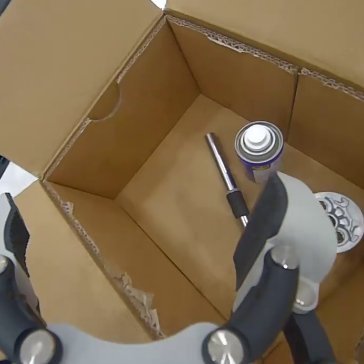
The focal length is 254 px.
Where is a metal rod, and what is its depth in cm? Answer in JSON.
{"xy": [229, 182], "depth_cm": 33.0}
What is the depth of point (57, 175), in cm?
29.9
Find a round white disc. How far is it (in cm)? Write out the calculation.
Pixel: (341, 215)
Opposite edges: (333, 192), (356, 246)
Size in pixels = √((356 - 333)² + (246 - 192)²) = 59 px
Actual size ≈ 5.2 cm
Depth = focal length · actual size / size in pixels = 254 · 5.2 / 59 = 22.4 cm
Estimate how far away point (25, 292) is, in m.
0.08
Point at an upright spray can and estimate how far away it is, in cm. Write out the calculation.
Pixel: (259, 151)
Opposite edges: (240, 159), (284, 140)
Size in pixels = √((284 - 240)² + (159 - 140)²) = 48 px
Actual size ≈ 4.4 cm
Depth = focal length · actual size / size in pixels = 254 · 4.4 / 48 = 23.3 cm
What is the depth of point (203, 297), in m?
0.32
